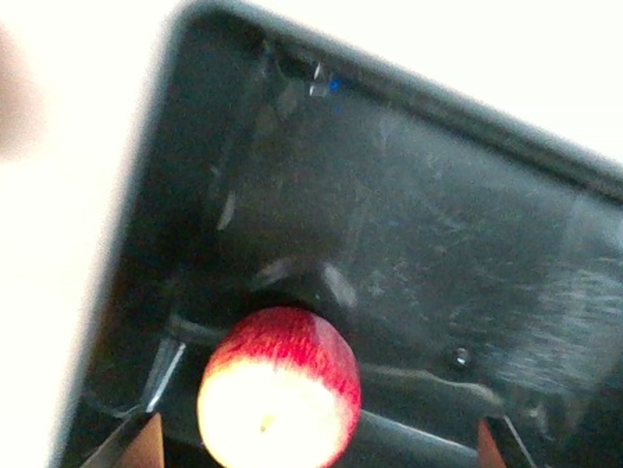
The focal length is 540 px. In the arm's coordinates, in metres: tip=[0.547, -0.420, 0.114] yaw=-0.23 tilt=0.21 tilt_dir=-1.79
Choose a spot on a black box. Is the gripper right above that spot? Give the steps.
Black box: pixel (460, 248)
Where the gripper would land: (332, 292)
Gap right in the picture ≈ 0.065 m
Gap up in the picture ≈ 0.024 m
Picture right, in the arm's axes = (cos(yaw), sin(yaw)) = (cos(-0.23), sin(-0.23)) = (0.974, -0.228)
Picture up, in the arm's axes = (-sin(yaw), cos(yaw)) = (0.228, 0.974)
Move = gap right × picture right + gap up × picture up = 0.065 × (0.974, -0.228) + 0.024 × (0.228, 0.974) = (0.069, 0.009) m
New position = tip + move = (0.547, -0.420) + (0.069, 0.009) = (0.616, -0.411) m
Distance to move = √(0.069² + 0.009²) = 0.070 m
Lined up (within 0.02 m)? 0.070 ≥ 0.02, so no
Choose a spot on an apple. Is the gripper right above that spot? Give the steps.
Apple: pixel (281, 392)
Where the gripper would land: (332, 292)
Gap right in the picture ≈ -0.019 m
Gap up in the picture ≈ -0.018 m
Picture right, in the arm's axes = (cos(yaw), sin(yaw)) = (cos(-0.23), sin(-0.23)) = (0.974, -0.228)
Picture up, in the arm's axes = (-sin(yaw), cos(yaw)) = (0.228, 0.974)
Move = gap right × picture right + gap up × picture up = -0.019 × (0.974, -0.228) + (-0.018) × (0.228, 0.974) = (-0.023, -0.013) m
New position = tip + move = (0.547, -0.420) + (-0.023, -0.013) = (0.524, -0.433) m
Distance to move = √((-0.023)² + (-0.013)²) = 0.026 m
Lined up (within 0.02 m)? 0.026 ≥ 0.02, so no
